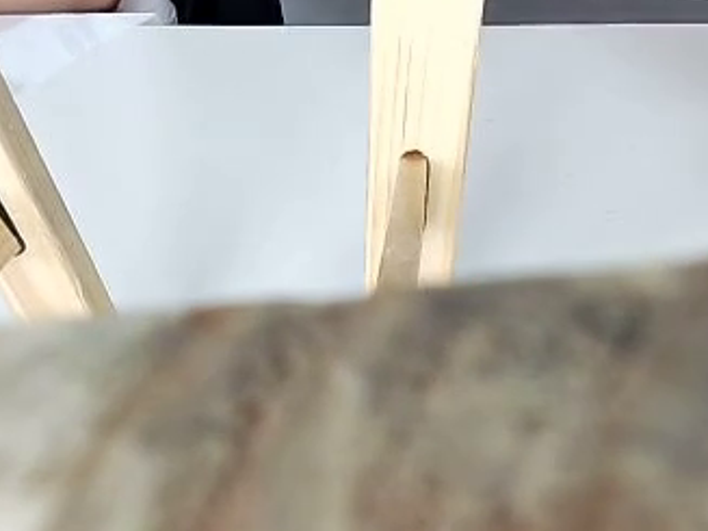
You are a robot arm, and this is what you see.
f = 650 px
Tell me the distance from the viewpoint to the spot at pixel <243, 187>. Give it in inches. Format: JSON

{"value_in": 20.4}

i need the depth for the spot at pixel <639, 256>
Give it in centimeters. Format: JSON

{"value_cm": 39.1}

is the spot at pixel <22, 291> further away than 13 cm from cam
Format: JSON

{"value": true}

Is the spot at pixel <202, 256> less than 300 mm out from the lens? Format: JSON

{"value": false}

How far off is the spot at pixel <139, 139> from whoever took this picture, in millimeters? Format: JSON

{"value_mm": 612}

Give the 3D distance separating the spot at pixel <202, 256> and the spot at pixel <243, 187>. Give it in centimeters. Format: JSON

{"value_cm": 9.0}

